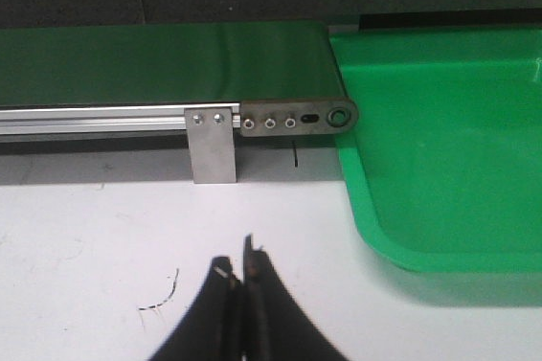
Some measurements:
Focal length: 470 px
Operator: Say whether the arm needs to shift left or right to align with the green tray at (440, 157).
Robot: That's right.
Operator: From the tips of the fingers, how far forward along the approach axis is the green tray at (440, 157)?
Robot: It's 253 millimetres.
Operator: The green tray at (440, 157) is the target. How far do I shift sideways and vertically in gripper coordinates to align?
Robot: Move the gripper 159 millimetres to the right and 57 millimetres down.
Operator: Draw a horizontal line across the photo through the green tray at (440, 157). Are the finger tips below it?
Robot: Yes.
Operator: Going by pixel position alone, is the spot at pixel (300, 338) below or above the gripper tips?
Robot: The spot at pixel (300, 338) appears below the gripper tips in the photo.
